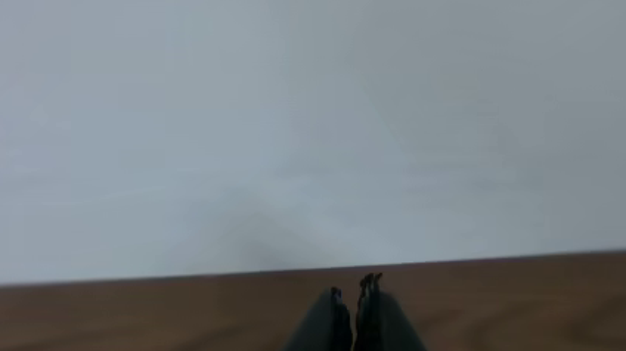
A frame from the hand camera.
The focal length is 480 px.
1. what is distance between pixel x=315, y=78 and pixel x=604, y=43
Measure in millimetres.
around 262 mm
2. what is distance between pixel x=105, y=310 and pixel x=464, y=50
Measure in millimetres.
around 438 mm
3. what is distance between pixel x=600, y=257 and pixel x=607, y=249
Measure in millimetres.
around 14 mm
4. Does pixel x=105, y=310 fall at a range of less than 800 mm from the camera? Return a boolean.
true
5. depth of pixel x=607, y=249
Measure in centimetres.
around 56.3 cm
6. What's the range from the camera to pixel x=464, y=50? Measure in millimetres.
around 402 mm
